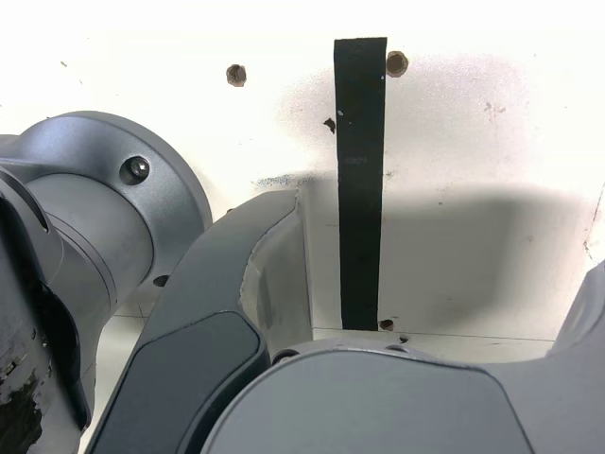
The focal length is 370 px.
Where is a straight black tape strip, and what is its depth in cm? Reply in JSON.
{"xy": [359, 181], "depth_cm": 16.8}
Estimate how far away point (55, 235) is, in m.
0.12
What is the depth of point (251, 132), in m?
0.16
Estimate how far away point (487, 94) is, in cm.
14.3
